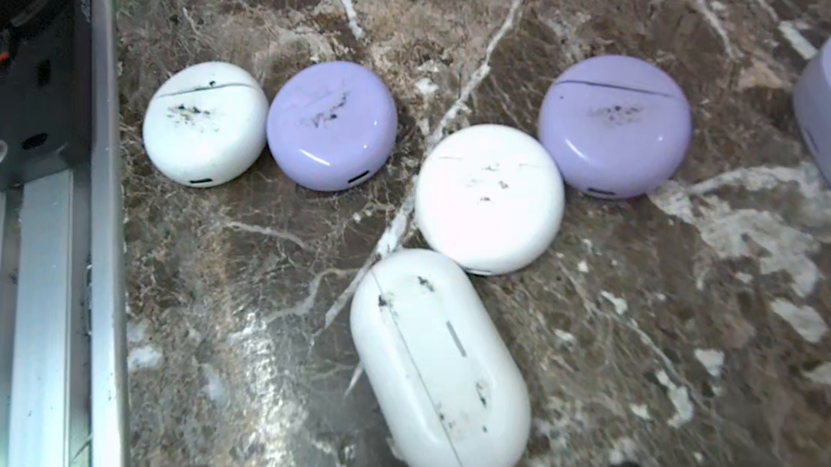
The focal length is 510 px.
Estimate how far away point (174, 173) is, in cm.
19.1
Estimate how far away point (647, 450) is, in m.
0.145
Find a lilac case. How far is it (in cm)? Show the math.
Location: (330, 115)
Edges: (267, 126), (396, 126)
Span in the image = 396 - 267 = 129 px
Physical span ≈ 4.7 cm
Depth = focal length * physical span / span in the image = 510 * 4.7 / 129 = 18.6 cm
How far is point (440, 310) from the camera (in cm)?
14.6
